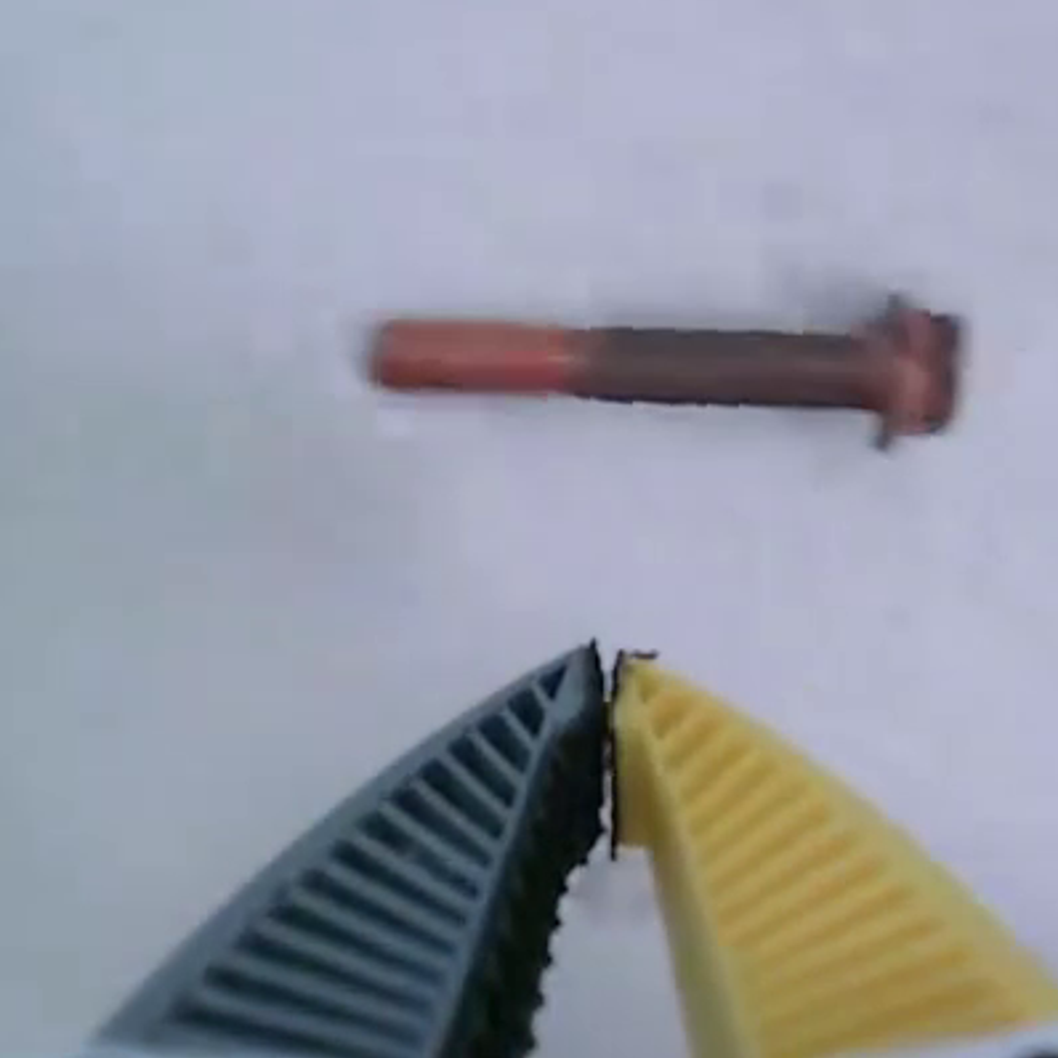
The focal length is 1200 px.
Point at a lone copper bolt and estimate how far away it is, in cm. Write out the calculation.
Position in the image: (663, 360)
Edges: (411, 393), (961, 367)
Apparent size = sqrt((961 - 411)**2 + (393 - 367)**2) = 551 px
Actual size ~ 7.7 cm
Depth = focal length * actual size / apparent size = 1200 * 7.7 / 551 = 16.8 cm
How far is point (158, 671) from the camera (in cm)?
18.8
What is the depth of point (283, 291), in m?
0.16
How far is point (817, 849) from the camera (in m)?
0.10
